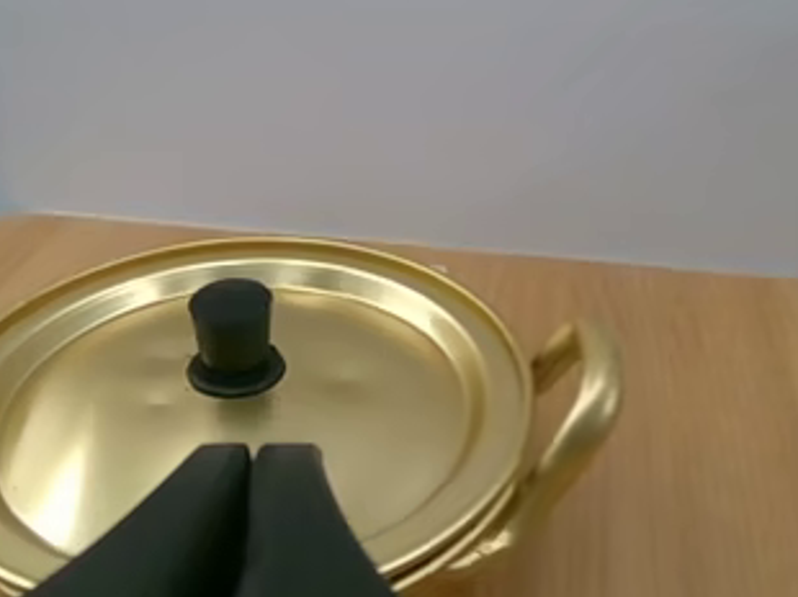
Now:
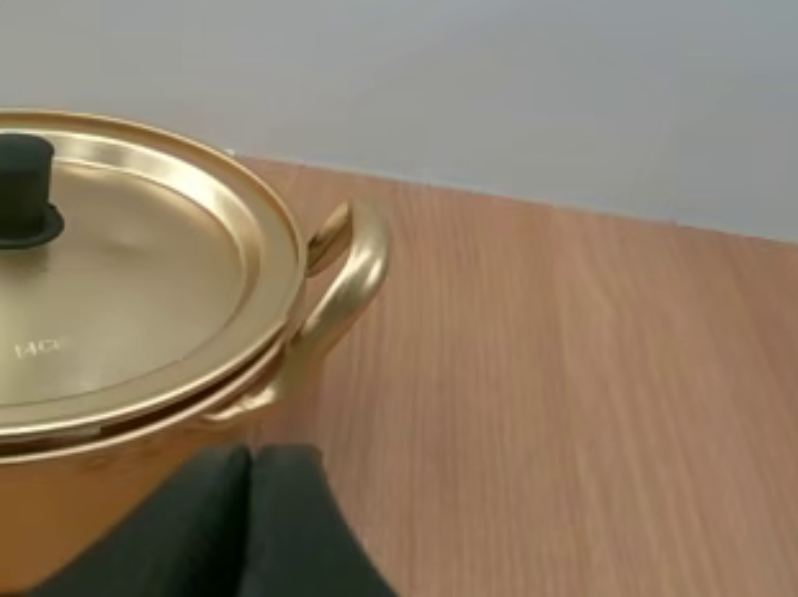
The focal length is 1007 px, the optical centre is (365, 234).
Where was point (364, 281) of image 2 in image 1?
[600, 413]
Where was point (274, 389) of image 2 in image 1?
[510, 531]
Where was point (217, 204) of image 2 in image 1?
[433, 326]
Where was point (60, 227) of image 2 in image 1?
[282, 370]
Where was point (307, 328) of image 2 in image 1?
[543, 466]
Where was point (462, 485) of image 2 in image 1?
out of view
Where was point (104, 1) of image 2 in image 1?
[299, 110]
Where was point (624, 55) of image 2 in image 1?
out of view
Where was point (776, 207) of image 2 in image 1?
out of view
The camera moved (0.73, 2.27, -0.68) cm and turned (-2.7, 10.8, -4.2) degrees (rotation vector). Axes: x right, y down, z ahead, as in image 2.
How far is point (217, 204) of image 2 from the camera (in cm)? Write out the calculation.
Same point in image 1: (433, 326)
Lens distortion: small
Without the rotation = (433, 326) rotated by (2.7, -10.8, 4.2) degrees = (237, 276)
Disparity in y = 276 − 204 = 72 px
Pixels from centre = 276 − 234 = 42 px
Depth = (focal length × move down − pixels from centre × move ahead) ÷ disparity = (1007 × 2.27 − 42 × (-0.68)) ÷ 72 = (2285.89 − (-28.56)) ÷ 72 = 2314.45 ÷ 72 = 32.1 cm
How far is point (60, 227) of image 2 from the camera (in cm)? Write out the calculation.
Same point in image 1: (282, 370)
Lens distortion: small
Without the rotation = (282, 370) rotated by (2.7, -10.8, 4.2) degrees = (78, 312)
Disparity in y = 312 − 227 = 85 px
Pixels from centre = 312 − 234 = 78 px
Depth = (focal length × move down − pixels from centre × move ahead) ÷ disparity = (1007 × 2.27 − 78 × (-0.68)) ÷ 85 = (2285.89 − (-53.04)) ÷ 85 = 2338.93 ÷ 85 = 27.5 cm
